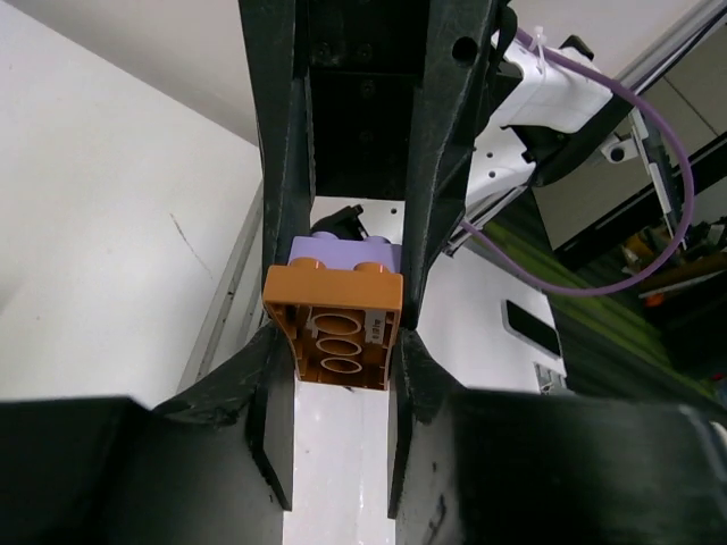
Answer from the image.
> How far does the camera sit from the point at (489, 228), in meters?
3.016 m
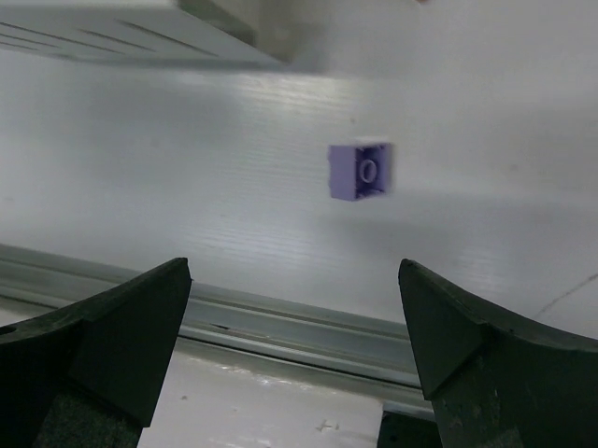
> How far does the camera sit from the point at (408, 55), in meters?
0.214 m
